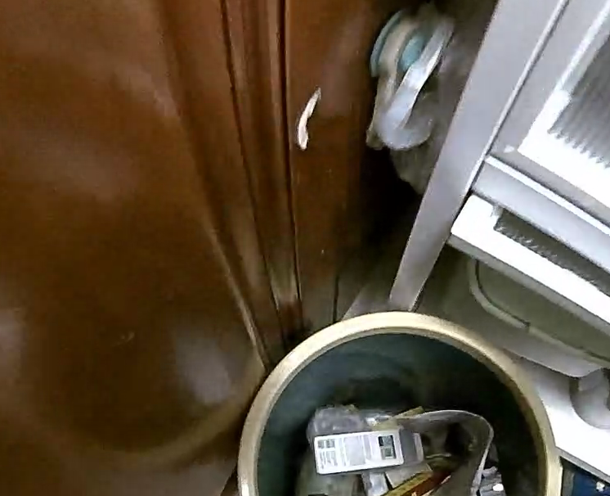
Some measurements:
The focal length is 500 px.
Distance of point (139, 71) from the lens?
approximately 11.1cm
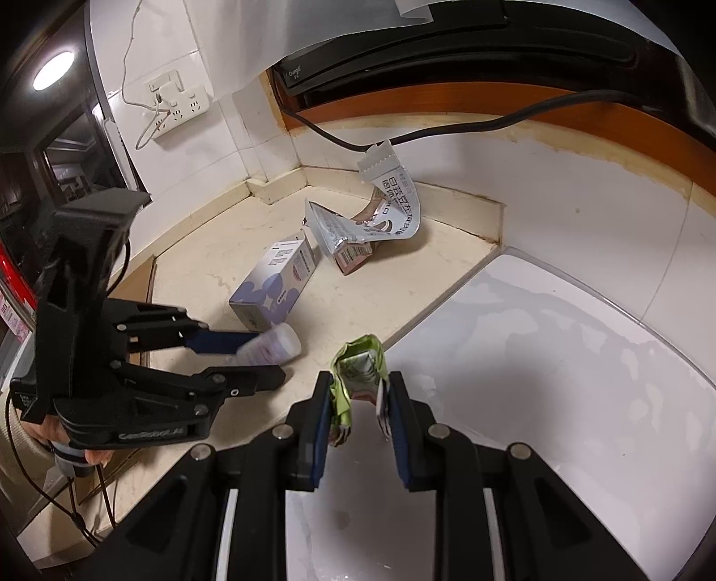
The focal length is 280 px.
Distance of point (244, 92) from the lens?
approximately 33.2cm
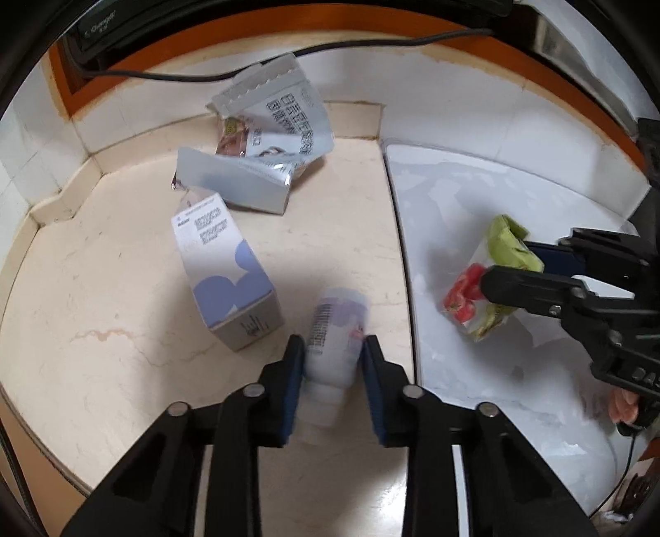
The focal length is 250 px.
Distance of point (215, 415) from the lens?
approximately 6.7cm
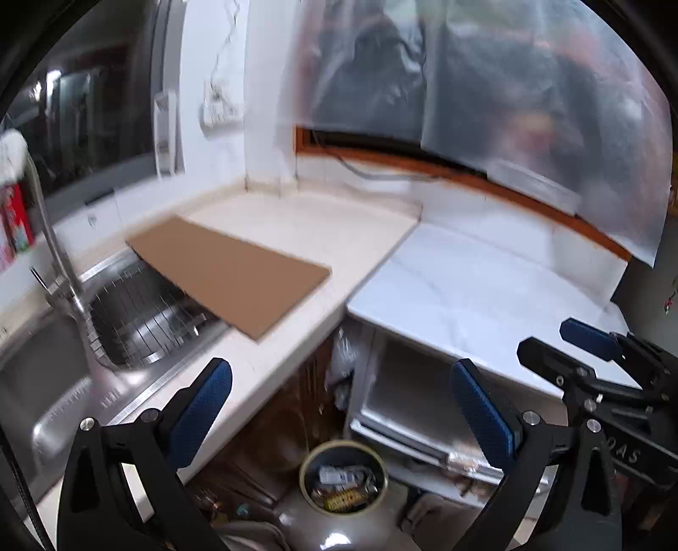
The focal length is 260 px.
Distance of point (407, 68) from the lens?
approximately 39.5cm
